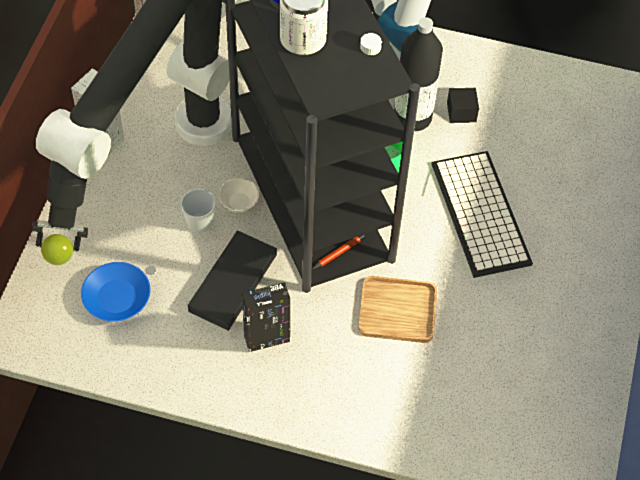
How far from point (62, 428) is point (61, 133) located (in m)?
1.092

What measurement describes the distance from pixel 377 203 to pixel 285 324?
311mm

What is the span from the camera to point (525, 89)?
301.6cm

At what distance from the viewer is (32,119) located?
9.410 ft

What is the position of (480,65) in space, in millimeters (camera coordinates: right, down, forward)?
(374, -406, 3052)

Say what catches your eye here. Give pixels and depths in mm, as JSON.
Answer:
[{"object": "bottle", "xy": [421, 71], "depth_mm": 2767}, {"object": "plate", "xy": [115, 291], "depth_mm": 2695}]

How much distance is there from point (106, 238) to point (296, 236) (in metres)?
0.401

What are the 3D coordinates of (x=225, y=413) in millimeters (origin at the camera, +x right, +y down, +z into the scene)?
(-184, 339, 2558)

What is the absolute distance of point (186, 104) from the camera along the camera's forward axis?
285.5 cm

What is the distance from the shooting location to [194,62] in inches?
107.00

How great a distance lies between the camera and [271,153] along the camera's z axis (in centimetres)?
271.3

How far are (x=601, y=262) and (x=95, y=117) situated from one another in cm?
109.6

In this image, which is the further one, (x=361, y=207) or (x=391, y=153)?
(x=391, y=153)

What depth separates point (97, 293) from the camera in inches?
105.94

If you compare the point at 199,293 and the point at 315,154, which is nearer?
the point at 315,154

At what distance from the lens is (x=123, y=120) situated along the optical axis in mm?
2939

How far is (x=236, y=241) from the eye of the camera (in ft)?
8.983
